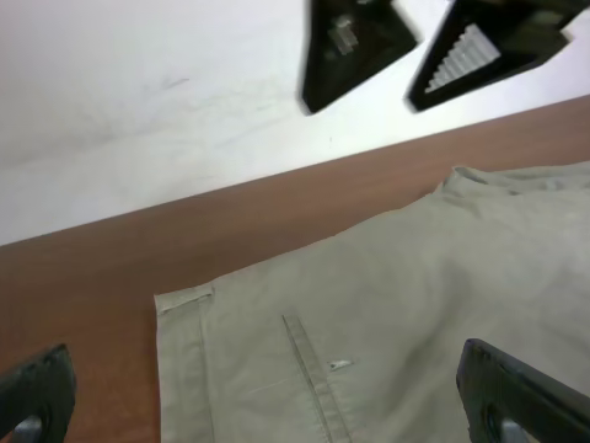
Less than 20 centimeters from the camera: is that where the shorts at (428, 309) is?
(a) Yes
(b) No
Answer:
(b)
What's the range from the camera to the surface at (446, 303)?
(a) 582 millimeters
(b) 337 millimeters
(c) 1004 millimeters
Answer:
(b)
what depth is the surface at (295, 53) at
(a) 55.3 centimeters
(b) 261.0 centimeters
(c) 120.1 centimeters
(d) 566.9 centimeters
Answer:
(a)
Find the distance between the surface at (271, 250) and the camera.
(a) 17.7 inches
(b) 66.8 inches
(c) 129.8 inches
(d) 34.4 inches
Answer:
(a)
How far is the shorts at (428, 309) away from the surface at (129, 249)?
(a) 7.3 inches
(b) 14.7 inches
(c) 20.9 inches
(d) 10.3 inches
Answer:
(b)
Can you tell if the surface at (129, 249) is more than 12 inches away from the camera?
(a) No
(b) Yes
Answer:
(b)
